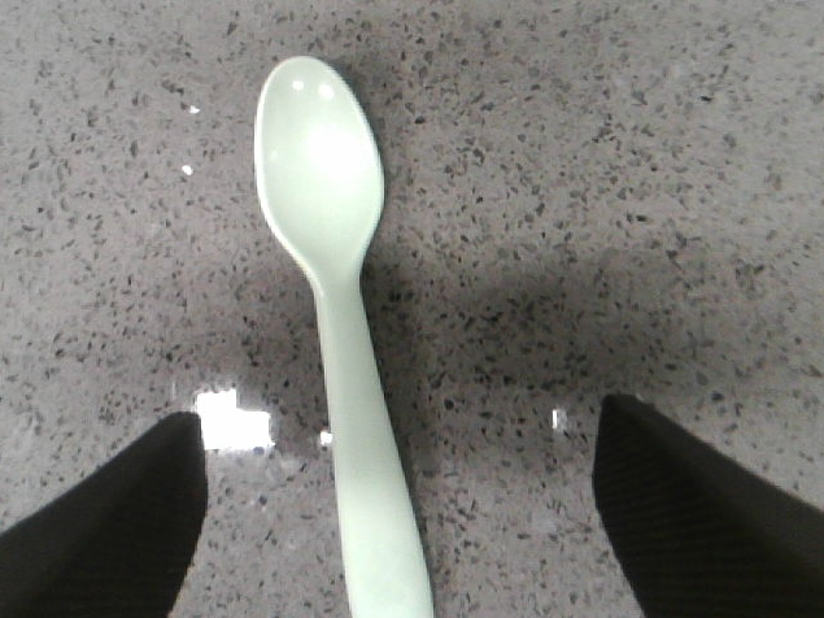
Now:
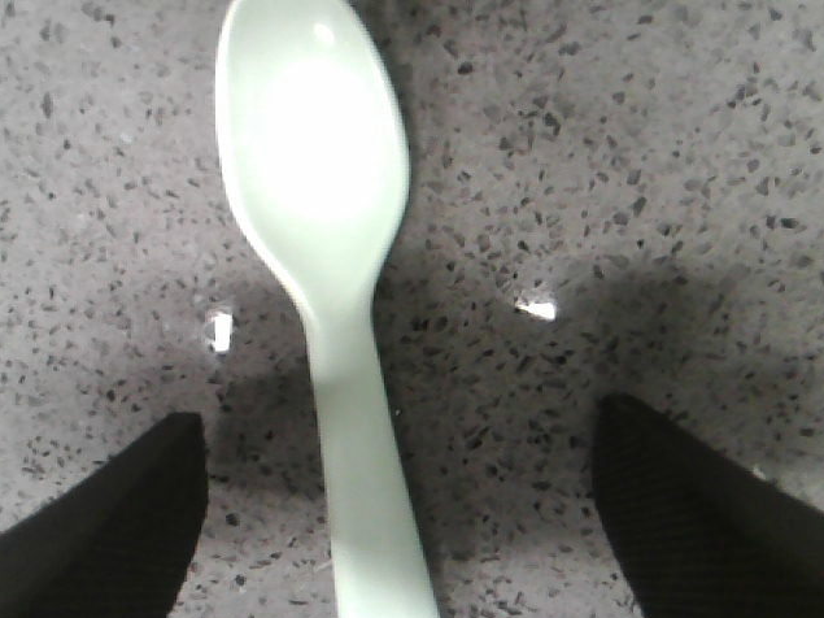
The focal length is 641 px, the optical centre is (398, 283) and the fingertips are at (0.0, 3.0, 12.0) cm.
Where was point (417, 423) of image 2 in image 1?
[394, 370]
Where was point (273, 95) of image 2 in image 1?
[293, 136]
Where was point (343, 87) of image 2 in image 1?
[339, 131]
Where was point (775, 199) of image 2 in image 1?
[631, 202]
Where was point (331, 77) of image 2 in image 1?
[331, 124]
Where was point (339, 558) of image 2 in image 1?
[341, 484]
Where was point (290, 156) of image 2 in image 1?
[303, 175]
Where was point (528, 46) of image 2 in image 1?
[460, 105]
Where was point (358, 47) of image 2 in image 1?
[349, 105]
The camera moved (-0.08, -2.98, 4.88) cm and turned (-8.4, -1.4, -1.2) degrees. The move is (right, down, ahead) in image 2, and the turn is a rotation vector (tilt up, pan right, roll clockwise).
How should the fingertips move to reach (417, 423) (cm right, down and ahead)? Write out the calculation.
In image 1: (394, 370)
Lens distortion: small
With the camera's turn undone = (394, 370) rotated by (8.4, 1.4, 1.2) degrees = (409, 276)
Disparity in y = 276 − 423 = -147 px
Pixels from centre = 276 − 283 = -7 px
Depth = (focal length × move down − pixels from centre × move ahead) ÷ disparity = (641 × (-2.98) − (-7) × 4.88) ÷ (-147) = (-1910.18 − (-34.16)) ÷ (-147) = -1876.02 ÷ (-147) = 12.8 cm
Right of the camera = (x − centre x) × depth ÷ focal length = (417 − 398) × 12.8 ÷ 641 = 0.4 cm
Down from the camera = (y − centre y) × depth ÷ focal length = (423 − 283) × 12.8 ÷ 641 = 2.8 cm
Offset = (right, down, depth) − fingertips = (0.4, 2.8, 12.8) − (0.0, 3.0, 12.0) = (0.4, -0.2, 0.8) cm
Is that point where the fingertips would close? maybe
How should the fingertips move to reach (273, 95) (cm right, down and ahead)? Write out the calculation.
In image 1: (293, 136)
Lens distortion: small
With the camera's turn undone = (293, 136) rotated by (8.4, 1.4, 1.2) degrees = (309, 31)
Disparity in y = 31 − 95 = -64 px
Pixels from centre = 31 − 283 = -252 px
Depth = (focal length × move down − pixels from centre × move ahead) ÷ disparity = (641 × (-2.98) − (-252) × 4.88) ÷ (-64) = (-1910.18 − (-1229.76)) ÷ (-64) = -680.42 ÷ (-64) = 10.6 cm
Right of the camera = (x − centre x) × depth ÷ focal length = (273 − 398) × 10.6 ÷ 641 = -2.1 cm
Down from the camera = (y − centre y) × depth ÷ focal length = (95 − 283) × 10.6 ÷ 641 = -3.1 cm
Offset = (right, down, depth) − fingertips = (-2.1, -3.1, 10.6) − (0.0, 3.0, 12.0) = (-2.1, -6.1, -1.4) cm
Is that point where the fingertips would close? no
